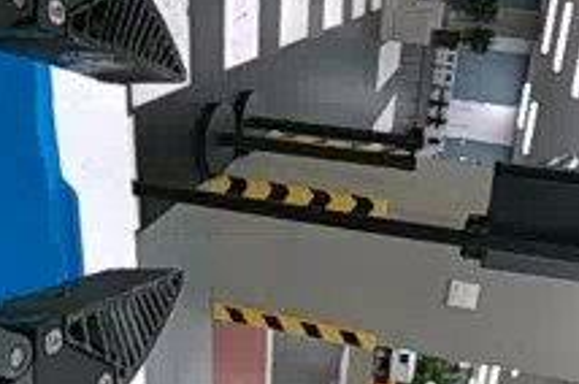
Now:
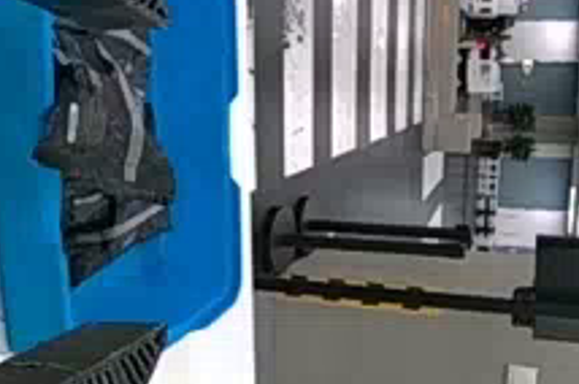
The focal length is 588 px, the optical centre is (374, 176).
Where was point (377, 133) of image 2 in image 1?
[332, 20]
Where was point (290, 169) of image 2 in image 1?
[231, 60]
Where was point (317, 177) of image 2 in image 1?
[262, 68]
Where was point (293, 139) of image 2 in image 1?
[235, 26]
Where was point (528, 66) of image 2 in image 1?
out of view
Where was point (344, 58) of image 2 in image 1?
out of view
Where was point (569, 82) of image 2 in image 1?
out of view
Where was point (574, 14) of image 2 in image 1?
out of view
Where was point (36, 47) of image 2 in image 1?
out of view
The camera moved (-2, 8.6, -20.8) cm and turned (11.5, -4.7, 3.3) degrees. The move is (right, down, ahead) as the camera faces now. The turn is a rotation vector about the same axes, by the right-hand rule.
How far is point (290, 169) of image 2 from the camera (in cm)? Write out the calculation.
In image 1: (231, 60)
Lens distortion: small
With the camera's turn undone = (231, 60) rotated by (-11.5, 4.7, -3.3) degrees = (281, 187)
Disparity in y = 187 - 169 = 18 px
Pixels from centre = 187 - 176 = 11 px
Depth = (focal length × move down - pixels from centre × move ahead) / disparity = (588 × 8.6 - 11 × (-20.8)) / 18 = (5056.8 - (-228.8)) / 18 = 5285.6 / 18 = 293.6 cm
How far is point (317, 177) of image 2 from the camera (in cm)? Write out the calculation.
In image 1: (262, 68)
Lens distortion: small
With the camera's turn undone = (262, 68) rotated by (-11.5, 4.7, -3.3) degrees = (310, 193)
Disparity in y = 193 - 177 = 16 px
Pixels from centre = 193 - 176 = 17 px
Depth = (focal length × move down - pixels from centre × move ahead) / disparity = (588 × 8.6 - 17 × (-20.8)) / 16 = (5056.8 - (-353.6)) / 16 = 5410.4 / 16 = 338.1 cm
